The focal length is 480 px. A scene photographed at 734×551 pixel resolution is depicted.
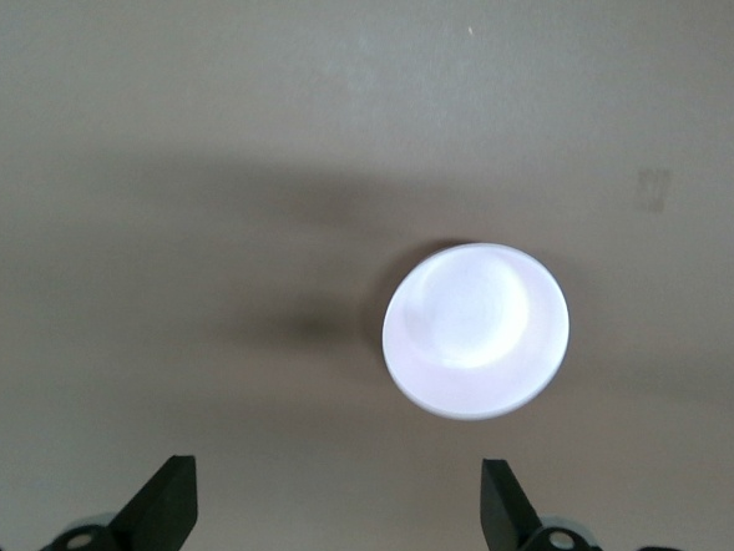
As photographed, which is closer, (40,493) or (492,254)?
(492,254)

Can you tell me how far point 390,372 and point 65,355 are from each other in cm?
23.3

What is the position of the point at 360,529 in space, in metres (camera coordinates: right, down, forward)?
(-0.005, 0.206, 0.387)

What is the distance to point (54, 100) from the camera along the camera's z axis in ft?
0.963

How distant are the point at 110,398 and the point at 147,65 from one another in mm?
233

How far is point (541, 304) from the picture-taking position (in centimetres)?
32.1

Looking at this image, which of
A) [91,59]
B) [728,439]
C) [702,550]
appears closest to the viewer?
[91,59]

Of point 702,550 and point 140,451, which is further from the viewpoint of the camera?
point 702,550

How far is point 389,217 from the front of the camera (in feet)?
1.033

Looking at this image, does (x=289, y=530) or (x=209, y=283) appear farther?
(x=289, y=530)

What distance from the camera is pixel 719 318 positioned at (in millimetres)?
335

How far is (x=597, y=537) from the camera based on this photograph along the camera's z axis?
387mm

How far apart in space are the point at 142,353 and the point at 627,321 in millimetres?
344

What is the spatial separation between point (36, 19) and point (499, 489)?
1.119 ft

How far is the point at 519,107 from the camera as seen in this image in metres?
0.295

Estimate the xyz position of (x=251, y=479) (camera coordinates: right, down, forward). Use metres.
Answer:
(-0.091, 0.159, 0.374)

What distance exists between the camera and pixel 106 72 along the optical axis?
289 millimetres

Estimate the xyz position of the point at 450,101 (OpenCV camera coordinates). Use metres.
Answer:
(0.051, -0.105, 0.294)

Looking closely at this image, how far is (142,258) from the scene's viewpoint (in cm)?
32.3

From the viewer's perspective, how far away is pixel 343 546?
0.392 meters

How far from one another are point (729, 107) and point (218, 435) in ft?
1.341

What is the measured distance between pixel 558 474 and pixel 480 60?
308mm

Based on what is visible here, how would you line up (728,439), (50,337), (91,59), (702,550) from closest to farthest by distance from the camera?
(91,59), (50,337), (728,439), (702,550)
